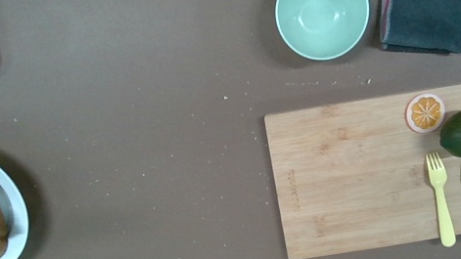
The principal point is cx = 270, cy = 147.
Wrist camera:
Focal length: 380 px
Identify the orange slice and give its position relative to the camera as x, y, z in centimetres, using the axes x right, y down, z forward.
22.5, -5.2, 54.5
